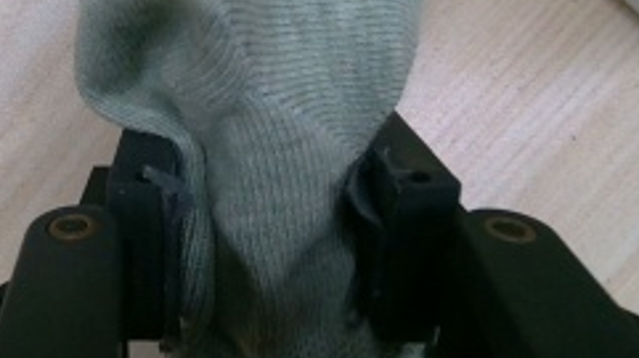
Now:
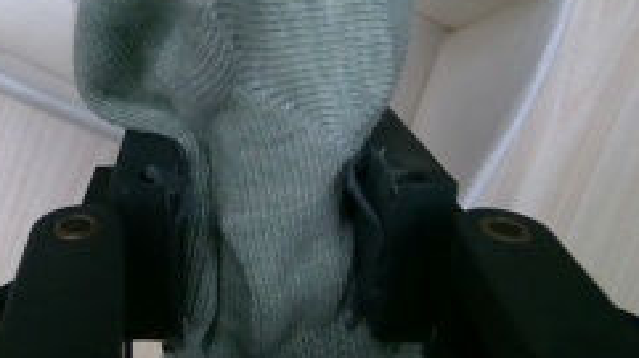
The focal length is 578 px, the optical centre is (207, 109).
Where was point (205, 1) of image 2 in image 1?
moved
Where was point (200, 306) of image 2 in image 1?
moved
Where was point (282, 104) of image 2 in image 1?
moved
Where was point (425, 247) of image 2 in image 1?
on the gripper
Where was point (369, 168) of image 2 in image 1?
on the gripper
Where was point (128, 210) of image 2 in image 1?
on the gripper
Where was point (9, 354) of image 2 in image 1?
on the gripper
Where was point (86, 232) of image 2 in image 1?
on the gripper
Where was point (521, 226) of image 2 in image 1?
on the gripper
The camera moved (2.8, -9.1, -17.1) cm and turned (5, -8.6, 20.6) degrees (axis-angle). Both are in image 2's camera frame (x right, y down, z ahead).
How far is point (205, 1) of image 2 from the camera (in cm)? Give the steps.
Same point in image 1: it moved, so can't triangulate
Depth by eye ≈ 8.5 cm
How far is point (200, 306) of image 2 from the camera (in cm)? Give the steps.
Same point in image 1: it moved, so can't triangulate
Depth by eye ≈ 9.2 cm
